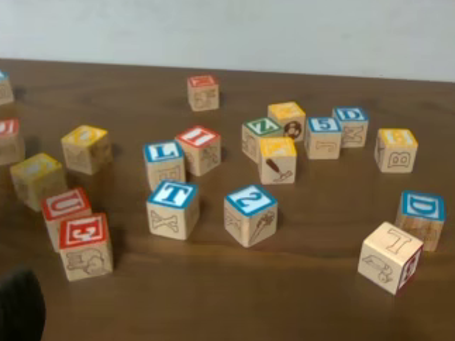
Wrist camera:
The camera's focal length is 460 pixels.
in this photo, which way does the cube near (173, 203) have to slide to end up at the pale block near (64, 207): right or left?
Left
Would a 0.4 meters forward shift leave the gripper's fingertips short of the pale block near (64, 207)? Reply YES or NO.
NO
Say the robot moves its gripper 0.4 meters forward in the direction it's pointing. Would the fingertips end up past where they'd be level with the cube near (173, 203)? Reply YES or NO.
YES
